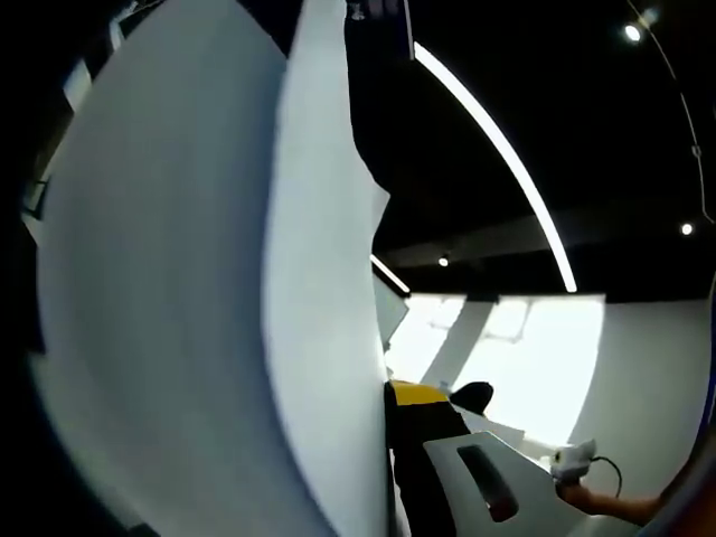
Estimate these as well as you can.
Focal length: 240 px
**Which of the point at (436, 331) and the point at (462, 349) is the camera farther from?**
the point at (436, 331)

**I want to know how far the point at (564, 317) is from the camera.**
7.3 feet

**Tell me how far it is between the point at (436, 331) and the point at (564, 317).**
6.9 feet

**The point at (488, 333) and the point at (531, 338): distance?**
2.3 feet

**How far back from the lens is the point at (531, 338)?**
7.9 feet

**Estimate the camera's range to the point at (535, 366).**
6.9 feet

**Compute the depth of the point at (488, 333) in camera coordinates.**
9.8 feet

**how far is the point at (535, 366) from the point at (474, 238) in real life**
5.8 feet

